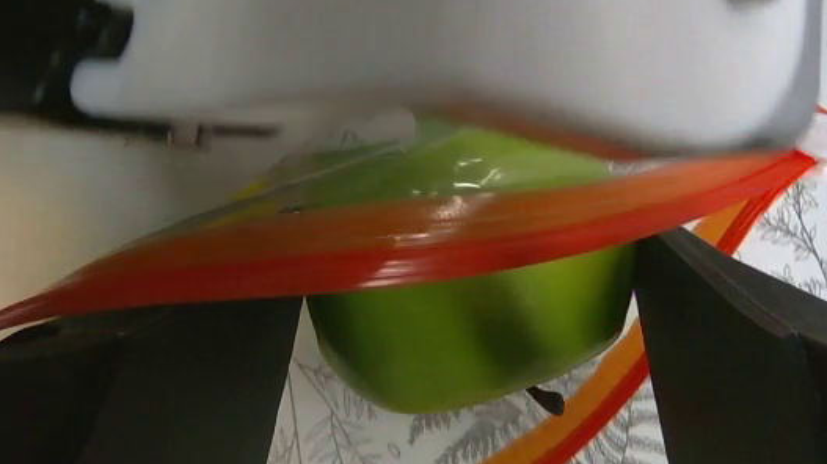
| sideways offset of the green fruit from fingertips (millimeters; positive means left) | 9 |
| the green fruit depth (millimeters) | 115 |
